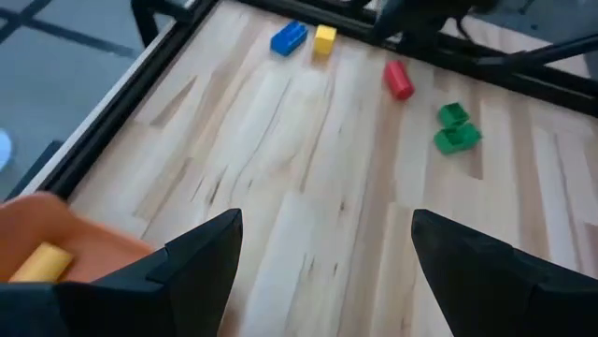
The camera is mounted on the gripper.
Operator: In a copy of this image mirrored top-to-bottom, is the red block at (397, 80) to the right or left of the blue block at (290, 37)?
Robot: right
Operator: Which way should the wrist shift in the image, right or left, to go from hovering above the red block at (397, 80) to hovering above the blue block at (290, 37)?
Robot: left
